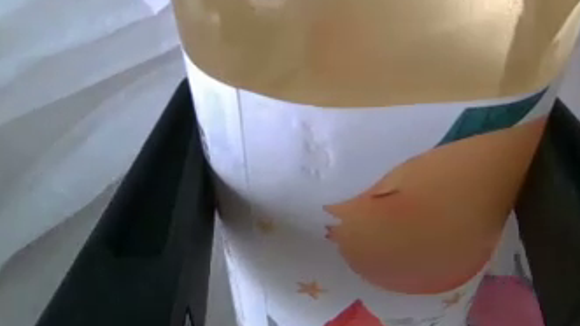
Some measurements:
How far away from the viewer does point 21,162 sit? 21.9 centimetres
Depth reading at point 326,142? 8.0 centimetres
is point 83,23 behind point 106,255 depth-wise yes
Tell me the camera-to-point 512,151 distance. 8.8 centimetres
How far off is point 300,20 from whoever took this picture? 7.3 centimetres
